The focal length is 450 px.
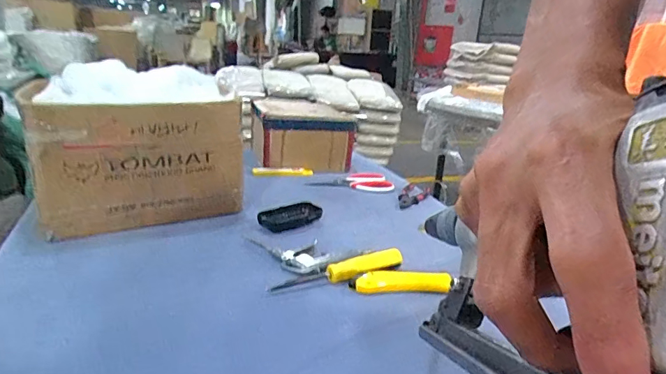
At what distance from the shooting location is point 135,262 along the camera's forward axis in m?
0.587

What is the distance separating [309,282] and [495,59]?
235.4cm

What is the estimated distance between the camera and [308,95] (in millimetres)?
2007

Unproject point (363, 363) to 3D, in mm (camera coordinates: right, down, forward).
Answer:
(30, 178, 449)

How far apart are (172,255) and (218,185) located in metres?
0.159

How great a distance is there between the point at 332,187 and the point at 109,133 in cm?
45.7

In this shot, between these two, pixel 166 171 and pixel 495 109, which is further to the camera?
pixel 495 109

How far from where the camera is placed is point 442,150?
2758 millimetres

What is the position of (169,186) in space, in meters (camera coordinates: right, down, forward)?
(-0.255, -0.001, 0.700)

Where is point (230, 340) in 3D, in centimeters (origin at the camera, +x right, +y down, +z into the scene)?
(-10.8, 16.2, 47.0)

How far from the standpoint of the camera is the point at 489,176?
174mm

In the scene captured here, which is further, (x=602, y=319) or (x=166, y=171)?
(x=166, y=171)

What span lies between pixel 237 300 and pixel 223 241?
0.154 metres

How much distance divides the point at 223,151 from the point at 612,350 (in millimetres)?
659

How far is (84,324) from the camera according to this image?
1.587 ft

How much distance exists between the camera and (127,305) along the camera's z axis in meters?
0.512

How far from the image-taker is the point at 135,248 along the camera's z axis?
625 millimetres

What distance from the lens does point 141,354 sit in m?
0.445

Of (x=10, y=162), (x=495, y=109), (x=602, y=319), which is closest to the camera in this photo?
(x=602, y=319)

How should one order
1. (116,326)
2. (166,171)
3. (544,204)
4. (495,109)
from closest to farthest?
1. (544,204)
2. (116,326)
3. (166,171)
4. (495,109)

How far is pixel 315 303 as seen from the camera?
548 mm

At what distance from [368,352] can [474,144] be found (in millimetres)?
2447

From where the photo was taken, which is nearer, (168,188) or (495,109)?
(168,188)
